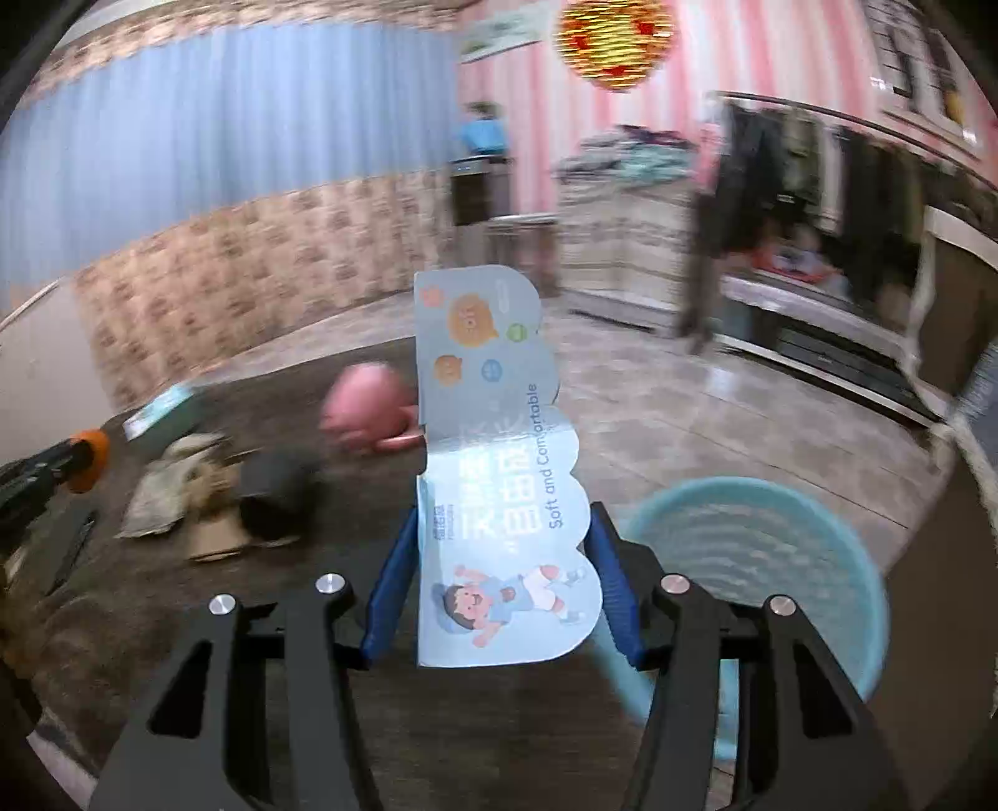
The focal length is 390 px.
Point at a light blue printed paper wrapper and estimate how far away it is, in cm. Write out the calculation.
Location: (499, 474)
Endpoints: (425, 467), (574, 465)
Size in pixels = sqrt((574 - 425)^2 + (467 - 465)^2) = 149 px
Actual size: about 5.1 cm
Distance = focal length * actual size / size in pixels = 390 * 5.1 / 149 = 13.3 cm
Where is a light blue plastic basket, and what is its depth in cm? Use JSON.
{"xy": [766, 561], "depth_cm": 30.9}
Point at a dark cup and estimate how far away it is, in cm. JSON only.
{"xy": [271, 500], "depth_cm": 25.0}
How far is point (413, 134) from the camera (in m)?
2.314
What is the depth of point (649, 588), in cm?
7.4
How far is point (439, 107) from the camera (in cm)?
233.0
